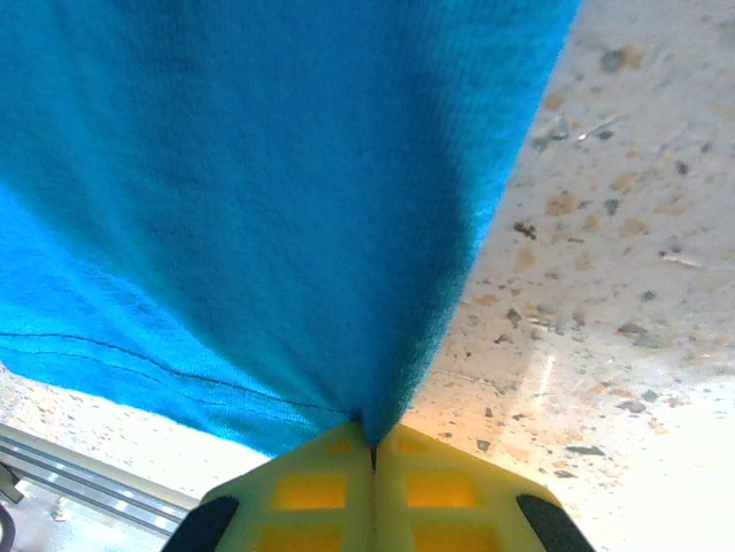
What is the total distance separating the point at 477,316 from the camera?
2.61 inches

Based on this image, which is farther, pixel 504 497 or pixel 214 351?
pixel 214 351

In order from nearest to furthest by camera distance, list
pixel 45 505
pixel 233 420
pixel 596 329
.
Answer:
pixel 596 329, pixel 233 420, pixel 45 505

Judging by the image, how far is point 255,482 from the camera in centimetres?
6.7

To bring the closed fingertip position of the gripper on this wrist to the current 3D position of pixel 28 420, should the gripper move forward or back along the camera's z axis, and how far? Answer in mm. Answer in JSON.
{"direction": "forward", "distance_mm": 91}

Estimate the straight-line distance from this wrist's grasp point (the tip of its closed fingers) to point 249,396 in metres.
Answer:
0.03

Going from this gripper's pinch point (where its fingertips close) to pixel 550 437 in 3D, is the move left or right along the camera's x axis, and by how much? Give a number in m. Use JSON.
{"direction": "right", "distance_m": 0.030}

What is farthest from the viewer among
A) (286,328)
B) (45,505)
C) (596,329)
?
(45,505)

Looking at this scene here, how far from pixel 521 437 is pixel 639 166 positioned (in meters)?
0.05

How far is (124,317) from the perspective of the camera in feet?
0.34

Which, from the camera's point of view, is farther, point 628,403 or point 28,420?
point 28,420

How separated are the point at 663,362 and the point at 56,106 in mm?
98

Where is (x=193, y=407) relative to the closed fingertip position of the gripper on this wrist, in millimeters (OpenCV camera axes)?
(-48, -1, 25)

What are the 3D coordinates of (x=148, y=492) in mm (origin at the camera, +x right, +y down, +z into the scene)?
(-94, 91, 190)

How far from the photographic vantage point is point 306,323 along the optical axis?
0.265 ft

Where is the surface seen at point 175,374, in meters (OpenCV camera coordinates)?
(-0.048, 0.023, 0.111)

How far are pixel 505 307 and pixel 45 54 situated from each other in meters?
0.08

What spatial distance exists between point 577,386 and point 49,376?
0.15 metres

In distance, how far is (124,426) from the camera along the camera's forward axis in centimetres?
14.8

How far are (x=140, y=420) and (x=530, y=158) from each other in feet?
0.46

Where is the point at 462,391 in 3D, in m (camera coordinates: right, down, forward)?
(0.016, 0.019, 0.078)

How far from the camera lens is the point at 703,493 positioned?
2.87 inches

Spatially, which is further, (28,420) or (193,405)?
(28,420)

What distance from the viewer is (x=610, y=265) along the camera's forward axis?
2.12 inches

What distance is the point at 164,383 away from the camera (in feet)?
0.38

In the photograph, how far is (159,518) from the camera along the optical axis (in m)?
0.21
